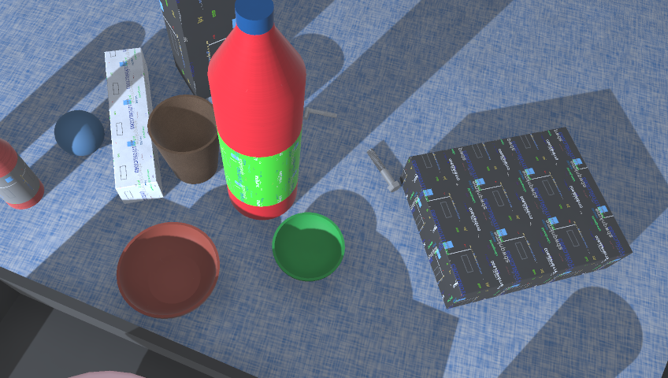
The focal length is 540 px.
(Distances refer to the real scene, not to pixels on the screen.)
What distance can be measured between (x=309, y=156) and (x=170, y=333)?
0.922 ft

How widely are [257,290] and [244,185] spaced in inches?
5.08

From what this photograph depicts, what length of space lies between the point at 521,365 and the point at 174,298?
1.329ft

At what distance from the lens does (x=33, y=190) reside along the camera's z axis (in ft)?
2.073

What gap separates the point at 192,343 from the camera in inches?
23.36

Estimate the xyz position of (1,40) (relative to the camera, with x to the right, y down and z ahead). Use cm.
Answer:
(-46.8, -20.9, 75.4)

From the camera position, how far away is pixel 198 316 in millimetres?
607

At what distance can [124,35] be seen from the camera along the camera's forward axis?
0.779m

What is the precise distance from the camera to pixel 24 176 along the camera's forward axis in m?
0.608

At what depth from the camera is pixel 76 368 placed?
22.35 inches

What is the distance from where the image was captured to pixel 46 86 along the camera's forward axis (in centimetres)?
72.7

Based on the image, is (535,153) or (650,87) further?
(650,87)

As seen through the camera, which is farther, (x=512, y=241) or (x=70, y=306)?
(x=512, y=241)

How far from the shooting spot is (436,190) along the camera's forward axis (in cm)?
64.3

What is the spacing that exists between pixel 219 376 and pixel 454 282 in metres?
0.272

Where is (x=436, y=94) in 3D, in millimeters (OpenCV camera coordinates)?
(149, -138, 785)

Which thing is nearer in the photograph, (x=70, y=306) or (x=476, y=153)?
(x=70, y=306)
